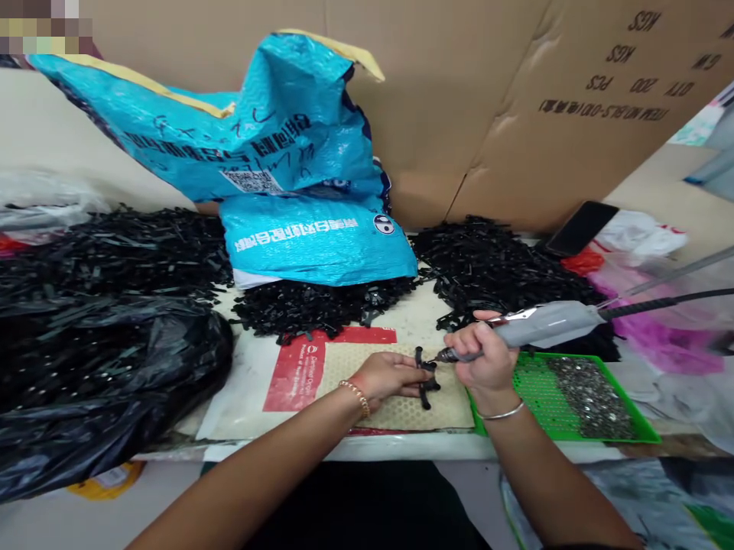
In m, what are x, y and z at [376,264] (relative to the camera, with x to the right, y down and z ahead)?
(0.017, -0.025, 0.424)

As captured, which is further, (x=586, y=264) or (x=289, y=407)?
(x=586, y=264)

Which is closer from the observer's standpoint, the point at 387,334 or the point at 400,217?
the point at 387,334

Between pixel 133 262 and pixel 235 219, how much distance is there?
0.764 ft

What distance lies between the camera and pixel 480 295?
511 millimetres

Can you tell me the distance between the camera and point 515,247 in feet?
1.767

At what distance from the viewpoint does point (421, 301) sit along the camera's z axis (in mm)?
527

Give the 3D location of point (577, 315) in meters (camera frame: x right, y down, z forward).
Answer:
(0.190, 0.049, 0.216)

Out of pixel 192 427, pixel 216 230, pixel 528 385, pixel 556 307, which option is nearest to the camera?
pixel 556 307

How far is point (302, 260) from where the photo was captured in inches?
15.94

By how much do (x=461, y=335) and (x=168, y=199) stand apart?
793mm

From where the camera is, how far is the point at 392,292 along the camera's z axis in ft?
1.557

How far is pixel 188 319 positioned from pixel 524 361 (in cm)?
54.9

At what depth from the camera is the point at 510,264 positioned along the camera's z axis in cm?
49.8

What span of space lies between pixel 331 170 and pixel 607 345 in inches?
25.37

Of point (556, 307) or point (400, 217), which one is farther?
point (400, 217)

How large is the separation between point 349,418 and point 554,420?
1.054 ft

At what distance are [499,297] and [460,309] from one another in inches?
3.24

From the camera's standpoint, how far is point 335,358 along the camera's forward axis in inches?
15.65

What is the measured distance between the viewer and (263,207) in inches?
16.29

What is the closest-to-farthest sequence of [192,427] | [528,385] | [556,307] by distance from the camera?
[556,307]
[192,427]
[528,385]

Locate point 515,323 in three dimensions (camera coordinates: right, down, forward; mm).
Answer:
(158, 68, 255)

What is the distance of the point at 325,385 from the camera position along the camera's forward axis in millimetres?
364
